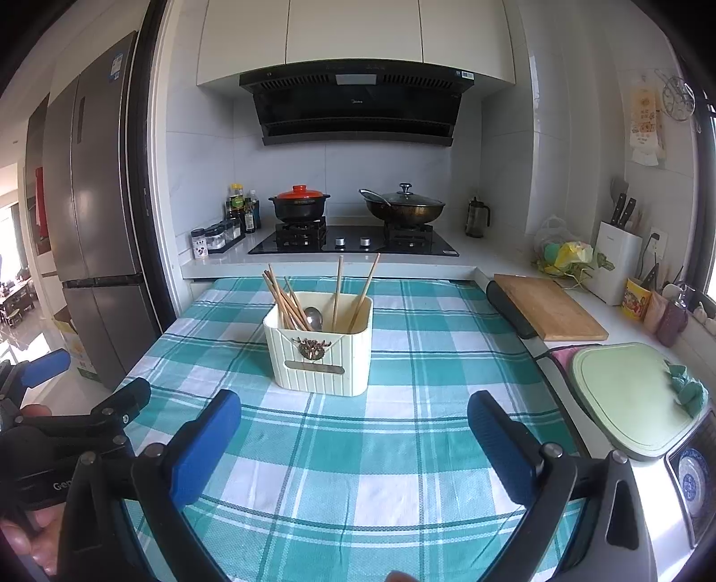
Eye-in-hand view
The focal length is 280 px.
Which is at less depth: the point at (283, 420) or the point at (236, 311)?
The point at (283, 420).
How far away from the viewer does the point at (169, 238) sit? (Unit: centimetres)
Approx. 76.4 cm.
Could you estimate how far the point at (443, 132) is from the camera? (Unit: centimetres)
Approx. 100.9 cm.
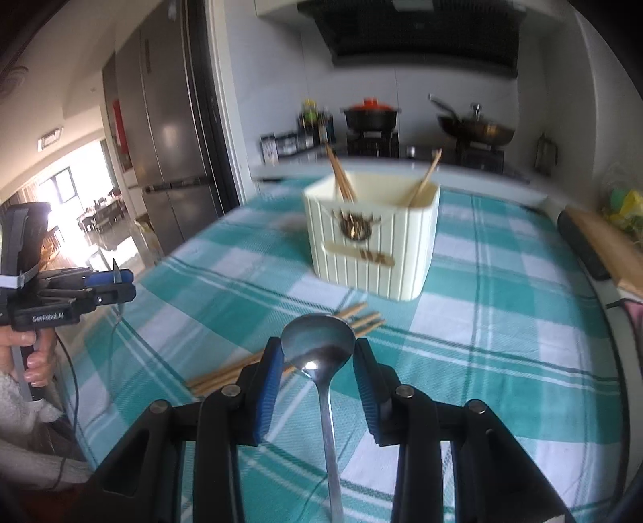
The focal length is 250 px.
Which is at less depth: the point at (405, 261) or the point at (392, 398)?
The point at (392, 398).
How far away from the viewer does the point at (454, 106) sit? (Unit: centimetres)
Approx. 80.9 cm.
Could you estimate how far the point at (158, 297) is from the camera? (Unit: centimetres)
Approx. 37.0 cm.
